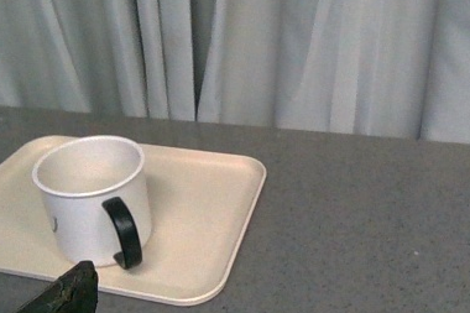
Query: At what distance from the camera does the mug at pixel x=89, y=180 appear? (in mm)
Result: about 457 mm
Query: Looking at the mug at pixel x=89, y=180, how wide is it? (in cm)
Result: about 8.4 cm
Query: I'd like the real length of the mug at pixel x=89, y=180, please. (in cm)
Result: about 11.8 cm
